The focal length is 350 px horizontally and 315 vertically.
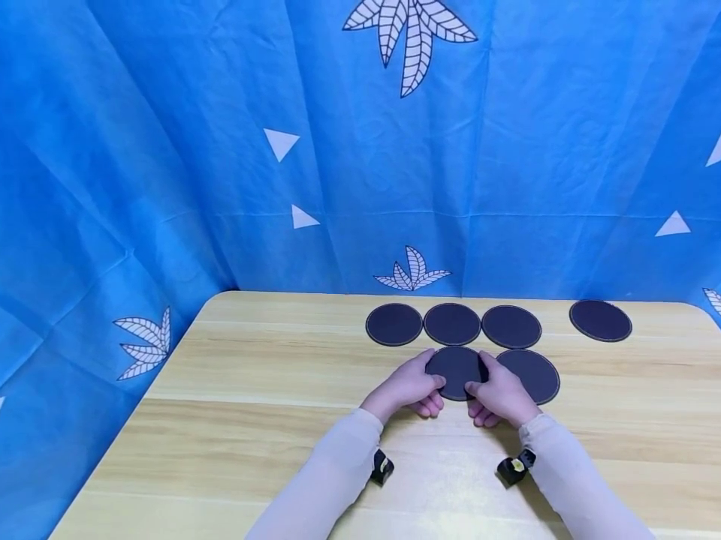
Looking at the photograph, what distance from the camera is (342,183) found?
0.571 metres

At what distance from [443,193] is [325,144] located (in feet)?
0.649

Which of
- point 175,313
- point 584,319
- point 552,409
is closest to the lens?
point 552,409

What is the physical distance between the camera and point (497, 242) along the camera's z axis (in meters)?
0.606

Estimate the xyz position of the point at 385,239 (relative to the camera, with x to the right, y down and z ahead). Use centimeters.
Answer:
(4.7, -6.1, 64.4)

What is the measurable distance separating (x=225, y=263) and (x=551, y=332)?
2.186ft

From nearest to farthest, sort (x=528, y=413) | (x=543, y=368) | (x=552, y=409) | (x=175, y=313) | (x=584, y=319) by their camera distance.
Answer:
(x=528, y=413) → (x=552, y=409) → (x=543, y=368) → (x=584, y=319) → (x=175, y=313)

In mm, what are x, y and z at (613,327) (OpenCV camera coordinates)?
(472, 119, 608)

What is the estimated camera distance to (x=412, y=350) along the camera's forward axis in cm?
63.1

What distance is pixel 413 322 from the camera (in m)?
0.681

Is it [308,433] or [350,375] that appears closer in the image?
[308,433]

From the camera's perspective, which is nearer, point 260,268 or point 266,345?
point 266,345

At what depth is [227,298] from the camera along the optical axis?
31.58 inches

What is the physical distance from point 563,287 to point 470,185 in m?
0.323

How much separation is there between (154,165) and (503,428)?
2.307ft

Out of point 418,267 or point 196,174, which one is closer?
point 196,174

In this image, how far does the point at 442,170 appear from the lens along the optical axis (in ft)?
1.733

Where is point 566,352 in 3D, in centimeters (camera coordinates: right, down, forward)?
(36.3, 16.1, 58.5)

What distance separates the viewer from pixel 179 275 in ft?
2.415

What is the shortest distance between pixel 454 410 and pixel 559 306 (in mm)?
325

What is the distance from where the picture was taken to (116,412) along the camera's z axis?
0.614m

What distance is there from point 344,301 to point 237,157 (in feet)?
1.165

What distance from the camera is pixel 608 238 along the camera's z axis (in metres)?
0.565
